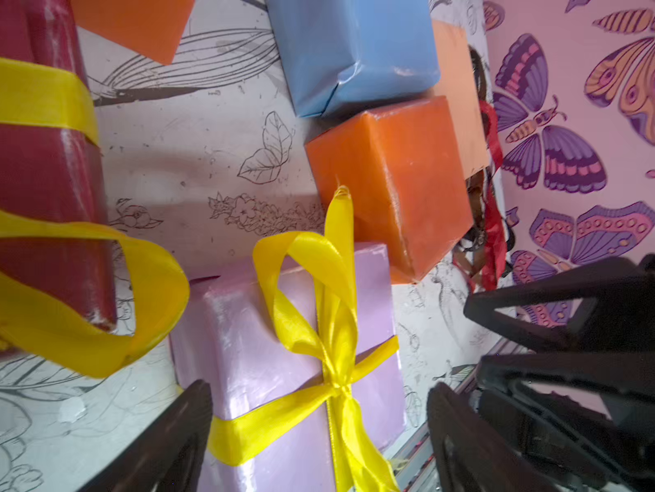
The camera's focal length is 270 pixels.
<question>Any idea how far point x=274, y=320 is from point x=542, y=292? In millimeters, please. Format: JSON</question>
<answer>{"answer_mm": 141}</answer>
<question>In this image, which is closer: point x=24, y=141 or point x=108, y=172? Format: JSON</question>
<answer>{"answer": "point x=24, y=141"}</answer>
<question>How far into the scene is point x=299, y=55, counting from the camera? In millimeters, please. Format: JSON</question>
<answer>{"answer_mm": 218}</answer>
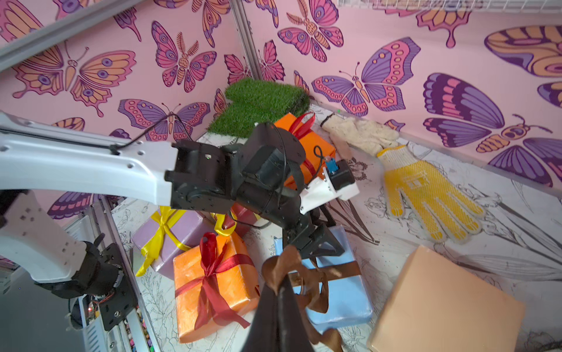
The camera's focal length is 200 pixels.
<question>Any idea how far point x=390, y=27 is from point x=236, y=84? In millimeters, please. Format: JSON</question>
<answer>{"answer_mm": 560}</answer>
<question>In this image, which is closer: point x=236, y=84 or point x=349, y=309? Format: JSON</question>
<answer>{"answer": "point x=349, y=309"}</answer>
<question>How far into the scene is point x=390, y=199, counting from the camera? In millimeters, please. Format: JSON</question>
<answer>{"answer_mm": 440}</answer>
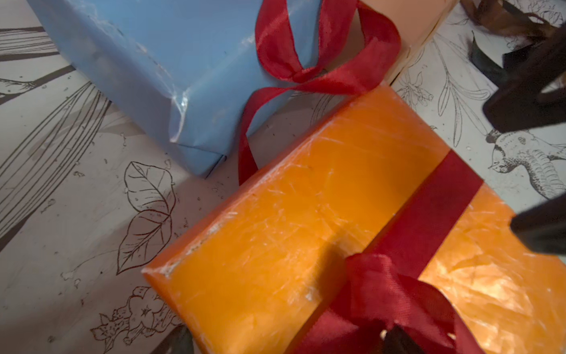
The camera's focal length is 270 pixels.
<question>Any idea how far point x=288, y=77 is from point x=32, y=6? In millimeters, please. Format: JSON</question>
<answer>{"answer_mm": 148}</answer>
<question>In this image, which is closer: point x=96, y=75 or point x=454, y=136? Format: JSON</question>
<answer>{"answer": "point x=96, y=75"}</answer>
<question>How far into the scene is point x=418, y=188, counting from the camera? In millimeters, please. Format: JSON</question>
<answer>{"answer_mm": 116}</answer>
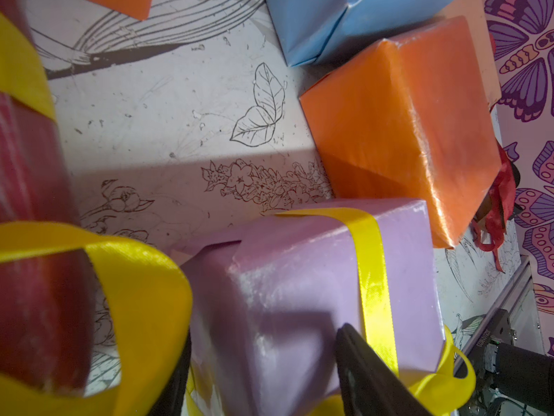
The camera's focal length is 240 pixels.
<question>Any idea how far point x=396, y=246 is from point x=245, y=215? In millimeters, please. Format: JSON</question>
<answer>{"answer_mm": 92}</answer>
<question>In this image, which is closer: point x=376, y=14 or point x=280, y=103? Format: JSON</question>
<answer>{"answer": "point x=376, y=14"}</answer>
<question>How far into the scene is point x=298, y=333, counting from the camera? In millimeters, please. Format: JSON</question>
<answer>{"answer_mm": 85}</answer>
